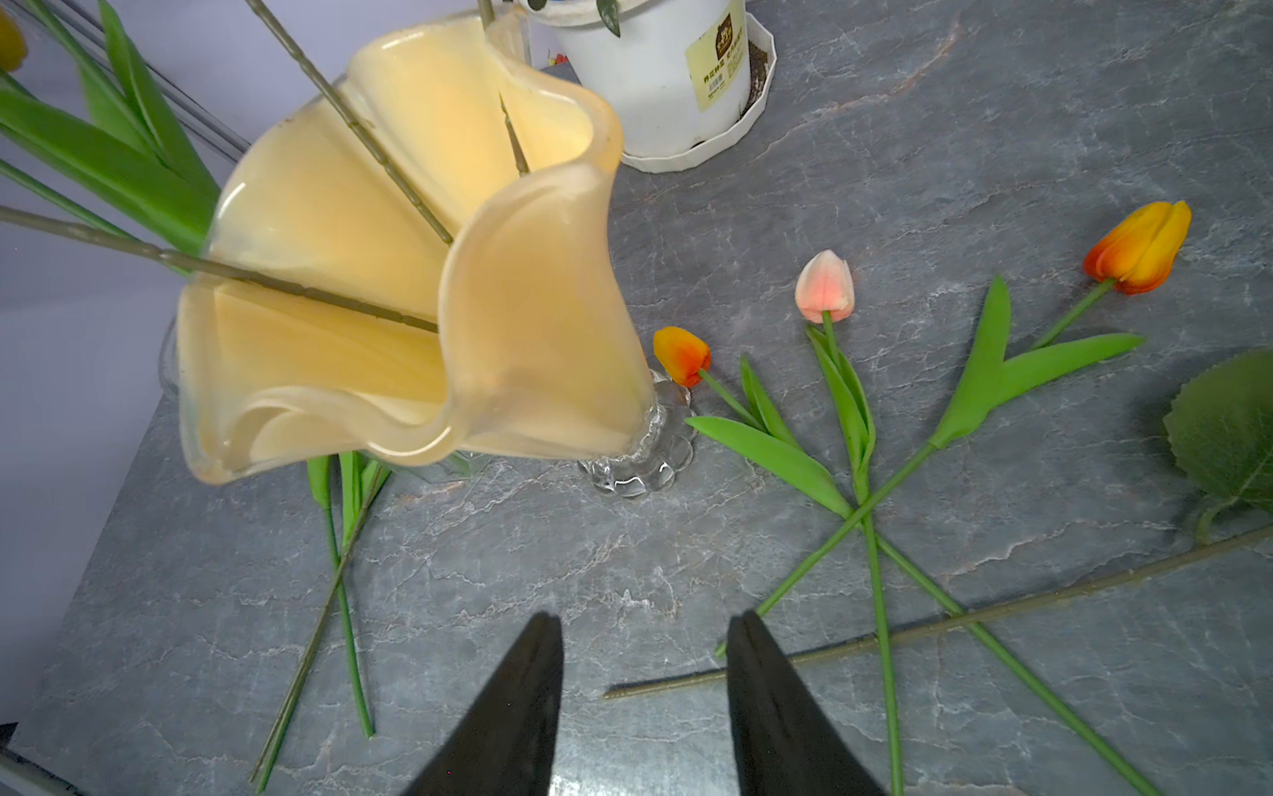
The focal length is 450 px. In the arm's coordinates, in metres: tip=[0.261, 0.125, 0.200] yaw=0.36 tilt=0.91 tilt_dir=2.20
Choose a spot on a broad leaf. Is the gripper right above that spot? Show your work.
Broad leaf: pixel (784, 460)
Going straight down, the gripper lands at: (747, 611)
Gap right in the image ≈ 0.030 m
Gap up in the image ≈ 0.077 m
Image right, in the arm's axes = (cos(yaw), sin(yaw)) = (cos(0.36), sin(0.36)) = (0.936, 0.352)
Image up, in the arm's axes = (-sin(yaw), cos(yaw)) = (-0.352, 0.936)
Move = gap right * image right + gap up * image up = 0.030 * (0.936, 0.352) + 0.077 * (-0.352, 0.936) = (0.001, 0.083) m
New position = tip + move = (0.261, 0.125) + (0.001, 0.083) = (0.262, 0.208) m
Length of the move = sqrt(0.001^2 + 0.083^2) = 0.083 m
Lined up (within 0.02 m)? 0.083 >= 0.02, so no
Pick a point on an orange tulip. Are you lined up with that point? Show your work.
Orange tulip: pixel (683, 352)
Going straight down, the gripper lands at: (747, 611)
Gap right in the image ≈ -0.026 m
Gap up in the image ≈ 0.148 m
Image right, in the arm's axes = (cos(yaw), sin(yaw)) = (cos(0.36), sin(0.36)) = (0.936, 0.352)
Image up, in the arm's axes = (-sin(yaw), cos(yaw)) = (-0.352, 0.936)
Move = gap right * image right + gap up * image up = -0.026 * (0.936, 0.352) + 0.148 * (-0.352, 0.936) = (-0.076, 0.129) m
New position = tip + move = (0.261, 0.125) + (-0.076, 0.129) = (0.185, 0.254) m
Length of the move = sqrt((-0.076)^2 + 0.129^2) = 0.150 m
Lined up (within 0.02 m)? 0.150 >= 0.02, so no
